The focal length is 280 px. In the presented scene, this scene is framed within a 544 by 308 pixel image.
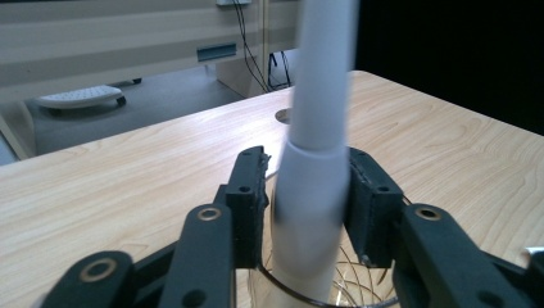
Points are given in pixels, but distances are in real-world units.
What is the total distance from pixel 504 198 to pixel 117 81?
51.31 inches

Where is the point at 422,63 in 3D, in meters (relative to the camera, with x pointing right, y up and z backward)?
(0.528, 0.319, -0.971)

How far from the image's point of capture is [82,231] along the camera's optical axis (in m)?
0.229

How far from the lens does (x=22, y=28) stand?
912 mm

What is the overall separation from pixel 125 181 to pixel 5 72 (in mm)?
1053

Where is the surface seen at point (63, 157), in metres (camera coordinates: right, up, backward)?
(-0.232, -0.003, -0.307)

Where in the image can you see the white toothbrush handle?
(317, 159)

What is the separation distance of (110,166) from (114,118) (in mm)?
1378

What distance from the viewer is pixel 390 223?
0.241ft

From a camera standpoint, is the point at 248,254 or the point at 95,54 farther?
the point at 95,54

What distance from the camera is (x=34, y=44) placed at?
0.947 m

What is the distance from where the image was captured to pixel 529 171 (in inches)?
12.27

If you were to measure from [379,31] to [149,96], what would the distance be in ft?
4.371

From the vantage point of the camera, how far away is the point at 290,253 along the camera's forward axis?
0.092m

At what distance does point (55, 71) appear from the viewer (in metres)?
1.023

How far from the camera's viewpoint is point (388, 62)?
1089 millimetres

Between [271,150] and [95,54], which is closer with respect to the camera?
[271,150]
